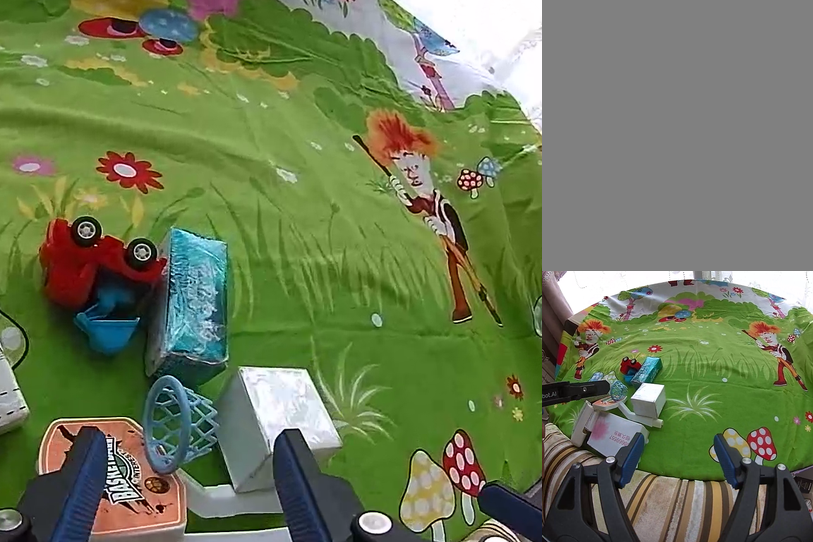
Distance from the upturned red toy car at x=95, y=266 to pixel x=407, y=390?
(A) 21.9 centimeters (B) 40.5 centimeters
A
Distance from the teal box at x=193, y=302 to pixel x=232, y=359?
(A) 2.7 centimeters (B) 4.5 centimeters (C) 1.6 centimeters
B
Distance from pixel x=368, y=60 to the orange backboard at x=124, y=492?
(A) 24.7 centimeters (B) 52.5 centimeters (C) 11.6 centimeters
B
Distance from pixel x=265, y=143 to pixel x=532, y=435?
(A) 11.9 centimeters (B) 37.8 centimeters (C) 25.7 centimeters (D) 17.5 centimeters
B
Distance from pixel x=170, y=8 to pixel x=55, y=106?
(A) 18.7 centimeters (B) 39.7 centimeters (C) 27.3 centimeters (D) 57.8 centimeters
A
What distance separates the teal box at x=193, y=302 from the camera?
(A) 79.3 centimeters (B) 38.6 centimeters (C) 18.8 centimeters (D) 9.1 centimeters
C
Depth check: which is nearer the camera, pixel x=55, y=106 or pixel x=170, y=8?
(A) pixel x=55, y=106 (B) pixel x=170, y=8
A
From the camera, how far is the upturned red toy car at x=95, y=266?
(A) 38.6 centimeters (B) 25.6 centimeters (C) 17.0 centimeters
C
